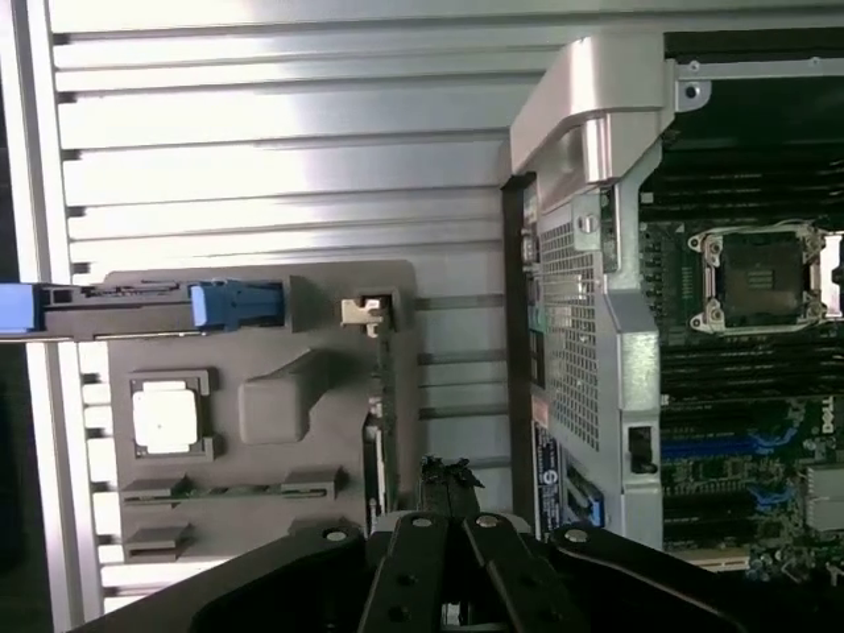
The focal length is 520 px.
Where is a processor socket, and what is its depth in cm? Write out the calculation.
Location: (760, 269)
Opposite edges: (703, 281), (820, 277)
Size in the image = √((820 − 703)² + (281 − 277)²) = 117 px
Real size ≈ 8.3 cm
Depth = focal length × real size / size in the image = 520 × 8.3 / 117 = 36.9 cm
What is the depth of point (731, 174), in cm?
35.7
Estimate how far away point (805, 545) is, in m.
0.375
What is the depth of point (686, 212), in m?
0.358
